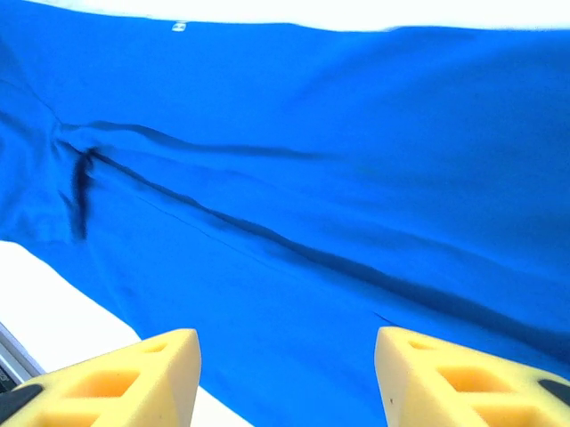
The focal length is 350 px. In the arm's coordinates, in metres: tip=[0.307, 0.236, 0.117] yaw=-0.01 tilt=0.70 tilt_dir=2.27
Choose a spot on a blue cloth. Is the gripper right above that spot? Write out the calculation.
Blue cloth: pixel (281, 190)
Going straight down, the gripper lands at: (379, 289)
Error right in the image ≈ -0.056 m
Error up in the image ≈ 0.055 m
Image right, in the arm's axes = (cos(yaw), sin(yaw)) = (cos(-0.01), sin(-0.01)) = (1.000, -0.010)
Image up, in the arm's axes = (-sin(yaw), cos(yaw)) = (0.010, 1.000)
Move = error right · image right + error up · image up = -0.056 · (1.000, -0.010) + 0.055 · (0.010, 1.000) = (-0.055, 0.056) m
New position = tip + move = (0.307, 0.236) + (-0.055, 0.056) = (0.252, 0.292) m
Length of the move = √((-0.055)² + 0.056²) = 0.078 m
Lined up (within 0.02 m)? 0.078 ≥ 0.02, so no
